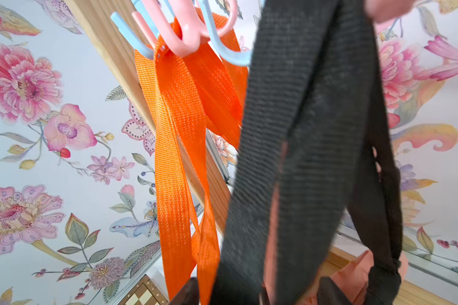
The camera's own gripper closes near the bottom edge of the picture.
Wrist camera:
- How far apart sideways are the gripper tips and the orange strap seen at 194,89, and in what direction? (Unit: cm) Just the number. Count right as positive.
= -4.4
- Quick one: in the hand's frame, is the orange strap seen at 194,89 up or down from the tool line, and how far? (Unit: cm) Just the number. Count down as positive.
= -7.3
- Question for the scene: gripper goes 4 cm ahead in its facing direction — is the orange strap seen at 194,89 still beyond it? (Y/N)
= Y
